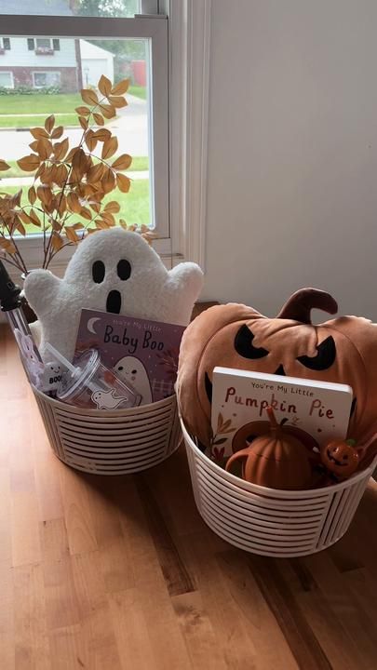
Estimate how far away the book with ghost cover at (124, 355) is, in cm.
75.5
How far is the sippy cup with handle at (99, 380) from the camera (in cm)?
73.4
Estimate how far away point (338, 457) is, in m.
0.585
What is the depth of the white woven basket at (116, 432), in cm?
75.7
